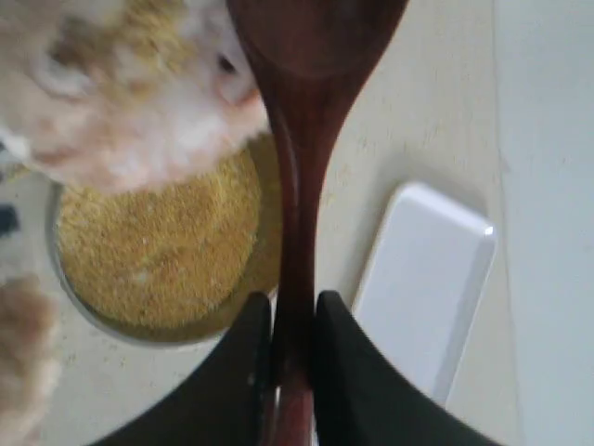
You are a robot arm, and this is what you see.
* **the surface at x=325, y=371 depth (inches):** 3.7
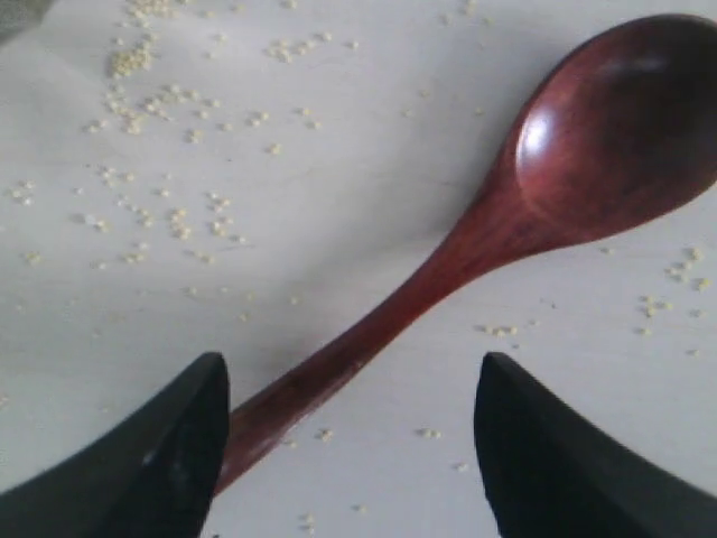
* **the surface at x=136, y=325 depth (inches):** 5.7
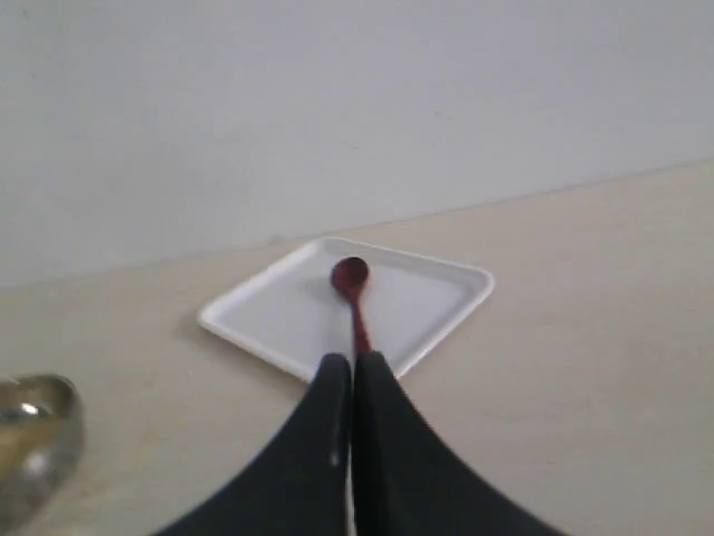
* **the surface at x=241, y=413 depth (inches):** 17.3
